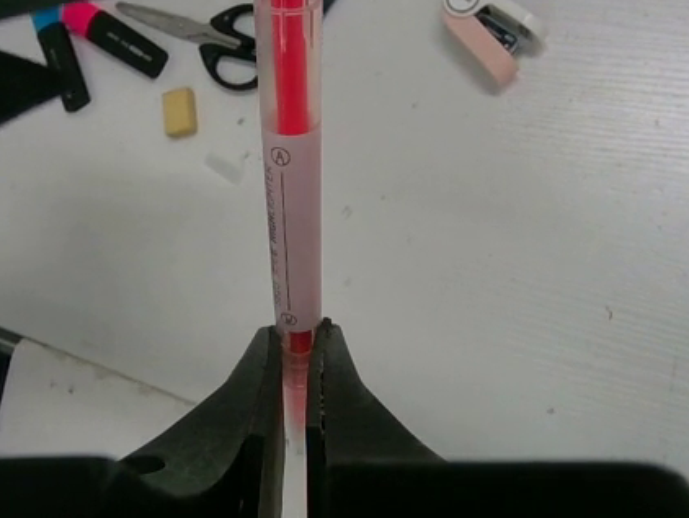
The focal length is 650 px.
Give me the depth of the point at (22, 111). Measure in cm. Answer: 31.0 cm
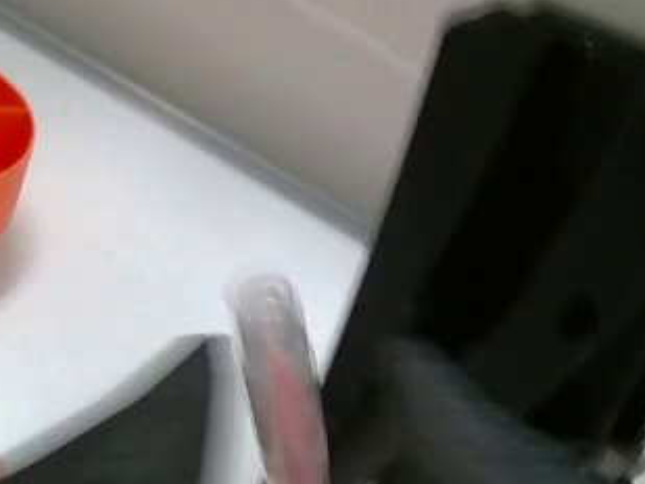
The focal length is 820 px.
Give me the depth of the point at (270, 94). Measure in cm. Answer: 80.4 cm
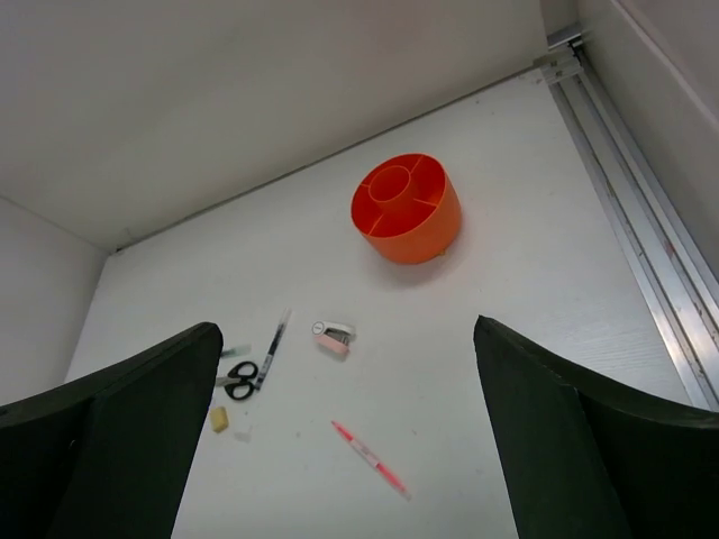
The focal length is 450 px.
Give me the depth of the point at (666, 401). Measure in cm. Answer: 7.8 cm
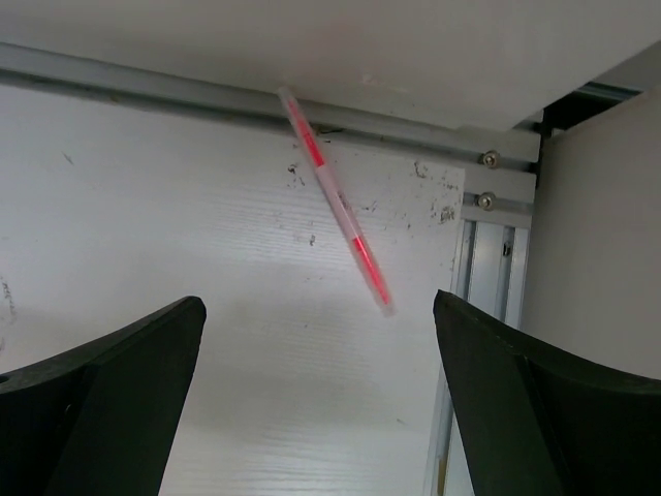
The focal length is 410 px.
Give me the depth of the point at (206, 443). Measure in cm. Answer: 24.3 cm
